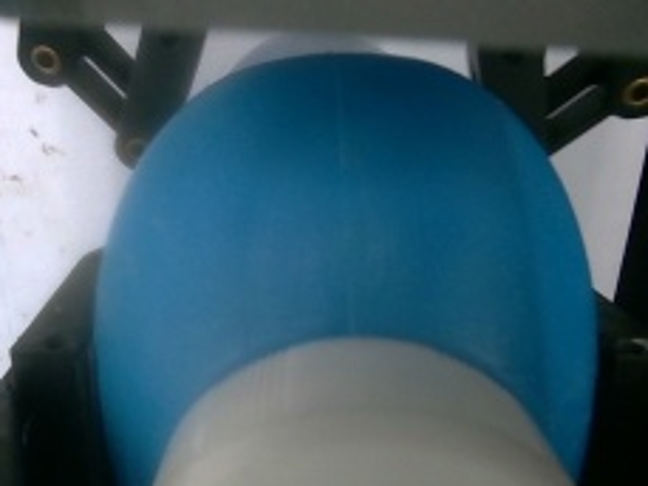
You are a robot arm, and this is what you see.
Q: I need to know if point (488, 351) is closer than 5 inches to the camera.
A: yes
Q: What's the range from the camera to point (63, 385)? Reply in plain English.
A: I'd estimate 2.9 inches.
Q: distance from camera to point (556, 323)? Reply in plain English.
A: About 3.0 inches from the camera.
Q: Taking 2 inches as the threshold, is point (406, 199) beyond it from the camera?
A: yes
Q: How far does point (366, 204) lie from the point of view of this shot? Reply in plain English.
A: The camera is 2.8 inches from point (366, 204).
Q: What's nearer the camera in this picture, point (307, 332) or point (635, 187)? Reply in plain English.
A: I'd say point (307, 332).
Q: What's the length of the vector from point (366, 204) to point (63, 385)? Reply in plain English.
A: It comes to 1.7 inches.
